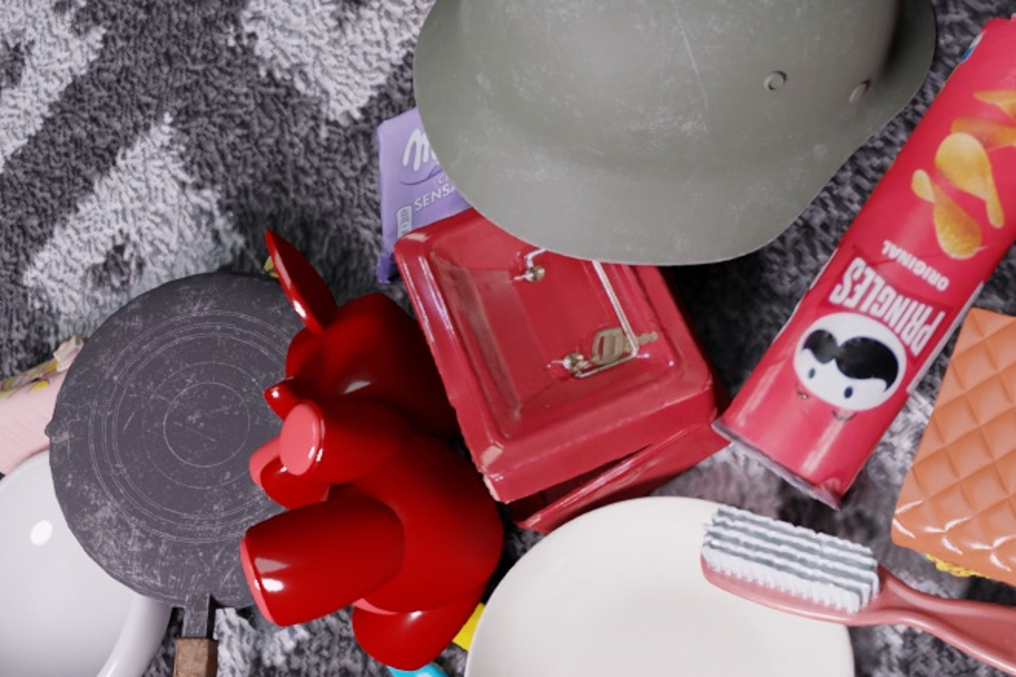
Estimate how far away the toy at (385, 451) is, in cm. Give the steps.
Endpoints: (270, 233), (416, 668)
Actual span ≈ 23.7 cm
Apparent span = √((416 − 270)² + (668 − 233)²) = 459 px
Focal length ≈ 1410 px
Depth = focal length × actual span / apparent span = 1410 × 23.7 / 459 = 72.8 cm
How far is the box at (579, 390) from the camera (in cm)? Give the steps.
Endpoints: (469, 208), (590, 510)
Actual span ≈ 17.0 cm
Apparent span = √((590 − 469)² + (510 − 208)²) = 325 px
Depth = focal length × actual span / apparent span = 1410 × 17.0 / 325 = 73.8 cm
